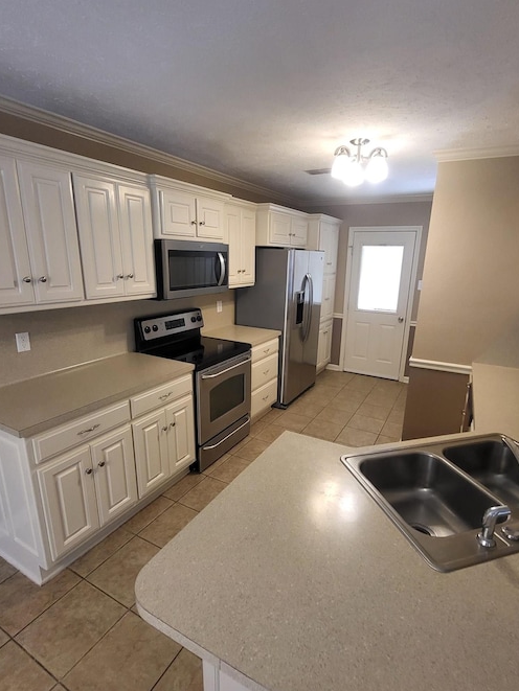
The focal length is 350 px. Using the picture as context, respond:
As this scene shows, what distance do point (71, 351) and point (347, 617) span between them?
2225mm

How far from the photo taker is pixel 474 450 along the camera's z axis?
1464mm

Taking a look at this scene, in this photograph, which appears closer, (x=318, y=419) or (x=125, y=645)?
(x=125, y=645)

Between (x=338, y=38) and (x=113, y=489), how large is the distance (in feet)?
7.79

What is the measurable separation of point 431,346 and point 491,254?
0.78m

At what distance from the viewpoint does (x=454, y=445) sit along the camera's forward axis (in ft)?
4.66

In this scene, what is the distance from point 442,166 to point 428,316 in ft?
3.57

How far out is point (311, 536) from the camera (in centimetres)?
98

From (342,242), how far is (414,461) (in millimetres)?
3981

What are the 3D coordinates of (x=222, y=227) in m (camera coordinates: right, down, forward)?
(-0.31, -1.02, 3.11)

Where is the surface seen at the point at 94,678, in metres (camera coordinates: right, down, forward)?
(-0.66, 1.35, 1.43)

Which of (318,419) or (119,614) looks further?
(318,419)

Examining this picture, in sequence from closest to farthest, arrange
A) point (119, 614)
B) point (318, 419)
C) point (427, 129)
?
point (119, 614)
point (427, 129)
point (318, 419)

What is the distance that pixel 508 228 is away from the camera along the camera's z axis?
2.41 meters

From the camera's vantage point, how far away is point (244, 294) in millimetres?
3908

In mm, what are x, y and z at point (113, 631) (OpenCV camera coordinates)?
(-659, 1305, 1610)

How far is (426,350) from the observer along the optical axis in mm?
2788

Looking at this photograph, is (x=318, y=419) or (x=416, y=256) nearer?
(x=318, y=419)

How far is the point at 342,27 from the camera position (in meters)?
1.22

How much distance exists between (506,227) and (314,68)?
180cm

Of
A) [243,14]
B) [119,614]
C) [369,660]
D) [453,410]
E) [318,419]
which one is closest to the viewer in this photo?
[369,660]

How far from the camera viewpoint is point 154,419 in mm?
2276

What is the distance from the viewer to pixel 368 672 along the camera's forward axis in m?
0.65
